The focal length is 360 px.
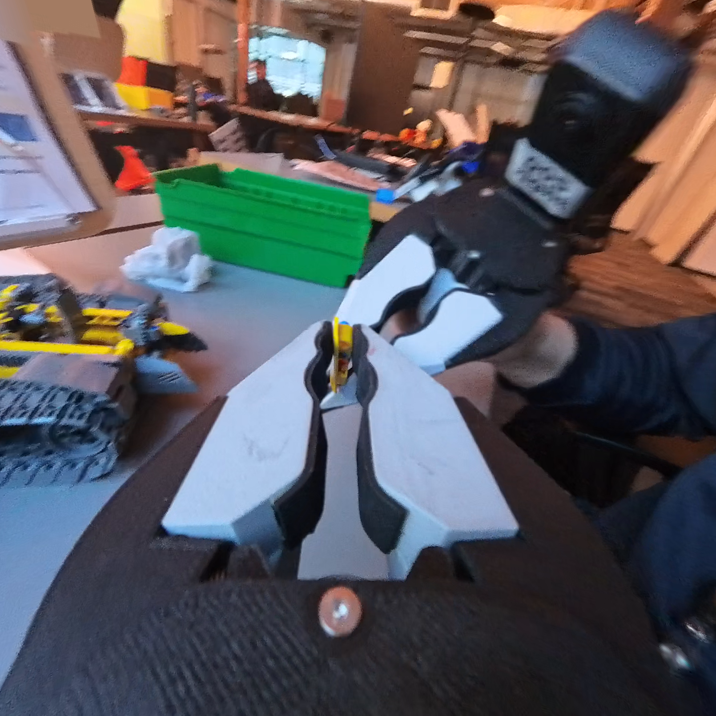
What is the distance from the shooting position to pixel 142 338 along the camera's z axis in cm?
23.0

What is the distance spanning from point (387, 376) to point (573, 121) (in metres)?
0.125

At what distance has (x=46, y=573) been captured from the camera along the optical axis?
165mm

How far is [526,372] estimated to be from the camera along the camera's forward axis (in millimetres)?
357

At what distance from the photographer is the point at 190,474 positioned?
0.072 m

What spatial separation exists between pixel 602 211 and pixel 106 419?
10.567 feet

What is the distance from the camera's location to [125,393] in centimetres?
20.6

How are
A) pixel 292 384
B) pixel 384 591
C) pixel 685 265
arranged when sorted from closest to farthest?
pixel 384 591 → pixel 292 384 → pixel 685 265

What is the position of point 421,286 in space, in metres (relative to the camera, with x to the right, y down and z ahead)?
(0.032, -0.036, 0.183)

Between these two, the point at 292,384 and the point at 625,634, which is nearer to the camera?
the point at 625,634

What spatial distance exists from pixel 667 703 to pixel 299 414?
0.243ft

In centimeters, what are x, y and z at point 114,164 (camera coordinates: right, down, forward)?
(-137.6, -108.9, 198.0)

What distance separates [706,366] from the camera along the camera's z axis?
1.119 ft

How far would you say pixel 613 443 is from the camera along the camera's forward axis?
0.426m

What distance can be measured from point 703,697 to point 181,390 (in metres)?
0.319

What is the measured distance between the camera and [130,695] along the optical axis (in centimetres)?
4.1

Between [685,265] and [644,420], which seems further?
[685,265]

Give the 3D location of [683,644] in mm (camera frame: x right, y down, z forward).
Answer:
(164, 144, 186)

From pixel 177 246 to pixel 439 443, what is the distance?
0.451 metres

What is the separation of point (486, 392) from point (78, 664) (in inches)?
14.85

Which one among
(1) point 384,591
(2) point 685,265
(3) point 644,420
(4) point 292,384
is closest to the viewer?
(1) point 384,591

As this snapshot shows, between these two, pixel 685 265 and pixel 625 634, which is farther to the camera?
pixel 685 265

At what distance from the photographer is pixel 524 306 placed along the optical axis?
0.606 feet
